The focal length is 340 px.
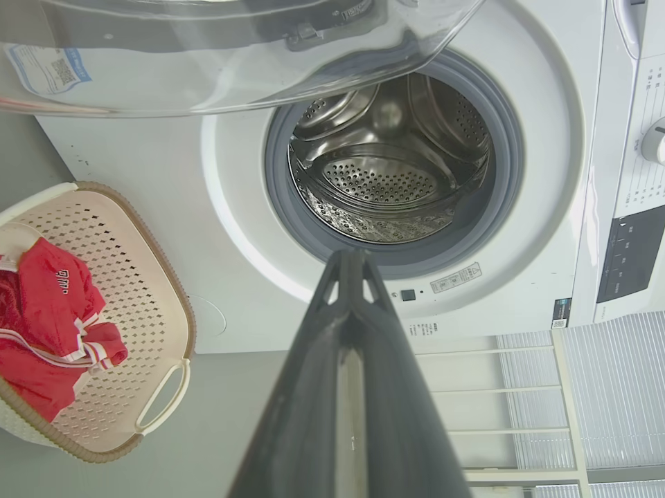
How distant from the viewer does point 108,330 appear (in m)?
0.48

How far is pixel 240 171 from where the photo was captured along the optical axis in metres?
0.49

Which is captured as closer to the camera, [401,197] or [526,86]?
[526,86]

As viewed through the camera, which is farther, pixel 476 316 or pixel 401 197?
pixel 401 197

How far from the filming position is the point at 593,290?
49.4cm

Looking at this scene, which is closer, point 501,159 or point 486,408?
point 501,159

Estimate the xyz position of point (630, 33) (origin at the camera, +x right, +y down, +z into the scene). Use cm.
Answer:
(30.9, -22.5, 31.3)

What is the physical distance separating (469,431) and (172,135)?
2.12m

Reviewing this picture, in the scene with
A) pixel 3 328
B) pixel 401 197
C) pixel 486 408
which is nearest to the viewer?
pixel 3 328

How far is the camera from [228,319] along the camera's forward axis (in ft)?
2.14

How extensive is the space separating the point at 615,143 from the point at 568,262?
175 mm

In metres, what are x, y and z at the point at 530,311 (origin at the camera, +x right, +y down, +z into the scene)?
(0.319, 0.102, 0.529)

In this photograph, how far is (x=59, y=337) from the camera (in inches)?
15.96

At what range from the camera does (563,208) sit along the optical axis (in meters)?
0.43

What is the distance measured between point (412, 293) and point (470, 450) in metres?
1.79

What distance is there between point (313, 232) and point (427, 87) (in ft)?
1.41

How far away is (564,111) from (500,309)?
1.005 ft

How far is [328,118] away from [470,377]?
5.825ft

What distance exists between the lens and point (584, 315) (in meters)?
0.52

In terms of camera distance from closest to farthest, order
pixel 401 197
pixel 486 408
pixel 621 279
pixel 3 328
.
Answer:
1. pixel 3 328
2. pixel 621 279
3. pixel 401 197
4. pixel 486 408

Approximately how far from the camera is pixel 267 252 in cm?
56.5

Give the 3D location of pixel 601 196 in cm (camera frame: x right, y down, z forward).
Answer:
(35.0, -6.9, 41.2)

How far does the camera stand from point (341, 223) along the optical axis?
1.904ft
